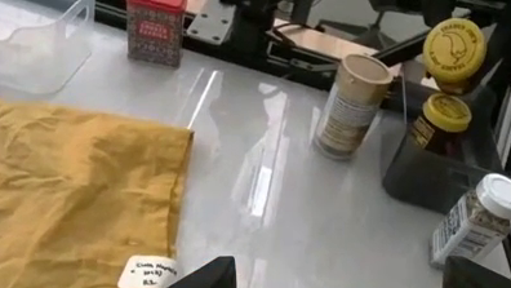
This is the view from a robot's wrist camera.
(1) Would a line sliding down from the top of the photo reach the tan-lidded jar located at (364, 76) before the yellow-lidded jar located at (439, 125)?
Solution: Yes
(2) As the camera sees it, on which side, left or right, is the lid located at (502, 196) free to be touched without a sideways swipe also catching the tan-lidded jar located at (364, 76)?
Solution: Right
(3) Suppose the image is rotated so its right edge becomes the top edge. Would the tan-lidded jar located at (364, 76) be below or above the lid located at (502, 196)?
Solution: Below
